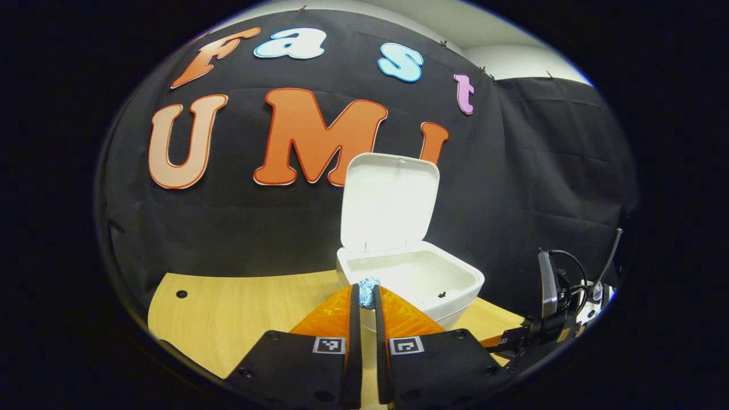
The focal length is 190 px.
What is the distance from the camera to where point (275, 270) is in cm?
56.2

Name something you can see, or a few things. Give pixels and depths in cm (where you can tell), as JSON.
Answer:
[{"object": "black cloth wall", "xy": [541, 171]}, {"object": "garbage bin", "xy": [409, 279], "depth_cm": 43.2}, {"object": "desk", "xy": [227, 307], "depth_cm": 35.1}, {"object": "crumpled paper", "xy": [368, 291], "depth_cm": 13.9}]

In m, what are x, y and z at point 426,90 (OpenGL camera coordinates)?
(0.259, 0.552, -0.580)

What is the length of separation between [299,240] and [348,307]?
0.504 metres

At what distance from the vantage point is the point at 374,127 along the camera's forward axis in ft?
1.804

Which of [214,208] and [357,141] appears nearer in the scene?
[214,208]

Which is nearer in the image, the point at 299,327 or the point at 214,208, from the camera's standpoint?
the point at 299,327

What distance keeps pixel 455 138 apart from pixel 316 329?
90.5 cm

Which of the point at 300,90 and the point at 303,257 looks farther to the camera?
the point at 303,257

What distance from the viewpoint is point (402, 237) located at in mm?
408

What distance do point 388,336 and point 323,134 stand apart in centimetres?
53.8

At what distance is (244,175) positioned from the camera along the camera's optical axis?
41.7 centimetres

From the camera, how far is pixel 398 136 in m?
0.603

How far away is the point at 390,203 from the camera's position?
36.6 cm

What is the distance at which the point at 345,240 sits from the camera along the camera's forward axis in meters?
0.356

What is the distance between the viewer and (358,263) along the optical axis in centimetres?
35.5

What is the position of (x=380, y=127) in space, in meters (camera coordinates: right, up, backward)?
(0.054, 0.308, -0.559)

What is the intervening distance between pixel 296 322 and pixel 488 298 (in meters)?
0.755
